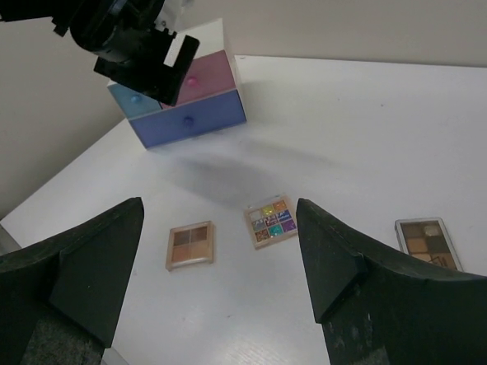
<question>Before grasping the colourful square palette at x=271, y=222, should you move the gripper right?</question>
<answer>Yes.</answer>
<question>So is the brown square palette at x=189, y=245 left of the fingers, or right of them?</question>
<answer>left</answer>
<question>Is the fingertip distance to the long brown palette at x=428, y=243 shorter than 700 millimeters?</question>
<answer>Yes.</answer>
<question>How much approach distance remains between the fingertips and the colourful square palette at x=271, y=222 in mm? Number only.</question>
<answer>154</answer>
